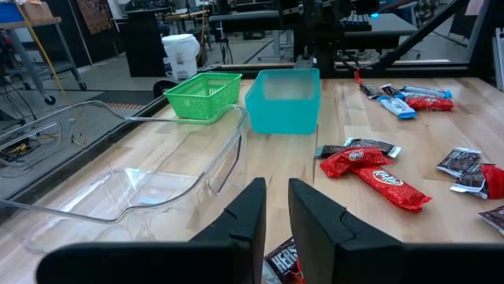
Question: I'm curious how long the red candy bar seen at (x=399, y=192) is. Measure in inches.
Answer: Somewhere around 3.2 in.

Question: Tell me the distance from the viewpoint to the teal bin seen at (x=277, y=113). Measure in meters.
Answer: The camera is 0.420 m from the teal bin seen at (x=277, y=113).

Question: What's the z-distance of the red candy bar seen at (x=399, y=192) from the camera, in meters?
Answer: I'd say 0.275 m.

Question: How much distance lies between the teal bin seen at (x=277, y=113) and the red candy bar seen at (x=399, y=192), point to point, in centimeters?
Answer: About 21.4 cm, straight-line.

